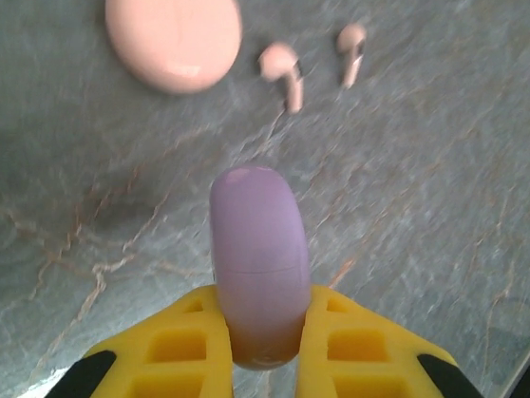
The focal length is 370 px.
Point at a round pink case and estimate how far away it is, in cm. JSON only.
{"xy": [173, 18], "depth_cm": 12.5}
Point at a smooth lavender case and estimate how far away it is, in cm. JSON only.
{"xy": [256, 238], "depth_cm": 7.3}
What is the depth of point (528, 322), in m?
0.373
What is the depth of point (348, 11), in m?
0.208
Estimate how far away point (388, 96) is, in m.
0.230
